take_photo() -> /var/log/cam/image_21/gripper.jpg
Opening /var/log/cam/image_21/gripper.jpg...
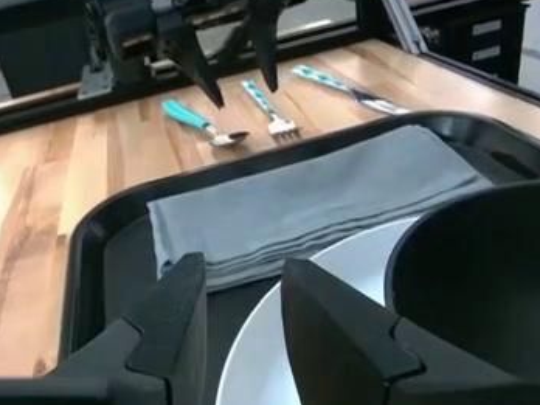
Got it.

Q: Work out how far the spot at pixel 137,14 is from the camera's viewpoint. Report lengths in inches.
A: 15.2
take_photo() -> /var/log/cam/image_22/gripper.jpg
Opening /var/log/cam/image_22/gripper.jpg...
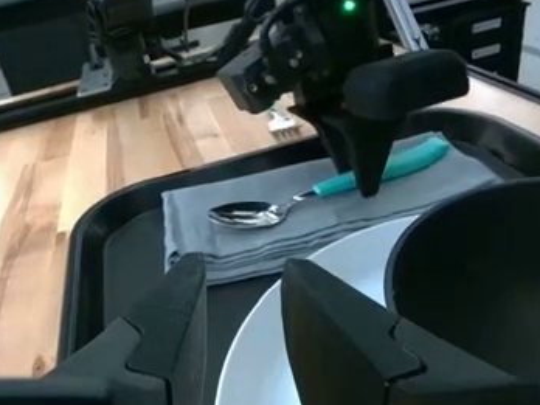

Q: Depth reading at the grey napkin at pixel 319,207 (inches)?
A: 15.0
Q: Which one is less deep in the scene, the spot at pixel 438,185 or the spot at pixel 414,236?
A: spot at pixel 414,236
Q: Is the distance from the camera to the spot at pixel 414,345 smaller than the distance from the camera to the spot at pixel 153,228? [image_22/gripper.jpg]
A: yes
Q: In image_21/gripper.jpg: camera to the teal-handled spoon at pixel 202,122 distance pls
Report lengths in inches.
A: 22.0
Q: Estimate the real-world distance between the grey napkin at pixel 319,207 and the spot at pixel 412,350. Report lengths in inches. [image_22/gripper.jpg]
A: 12.3
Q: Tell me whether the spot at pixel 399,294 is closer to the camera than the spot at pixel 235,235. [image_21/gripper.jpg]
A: yes
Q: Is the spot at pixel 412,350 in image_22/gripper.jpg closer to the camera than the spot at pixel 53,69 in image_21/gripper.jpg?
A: yes
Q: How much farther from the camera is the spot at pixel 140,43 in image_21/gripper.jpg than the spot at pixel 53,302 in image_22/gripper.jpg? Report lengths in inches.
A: 2.3
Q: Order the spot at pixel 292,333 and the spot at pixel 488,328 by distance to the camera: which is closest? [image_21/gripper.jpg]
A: spot at pixel 292,333
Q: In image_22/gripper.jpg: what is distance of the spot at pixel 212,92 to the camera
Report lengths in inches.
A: 24.8
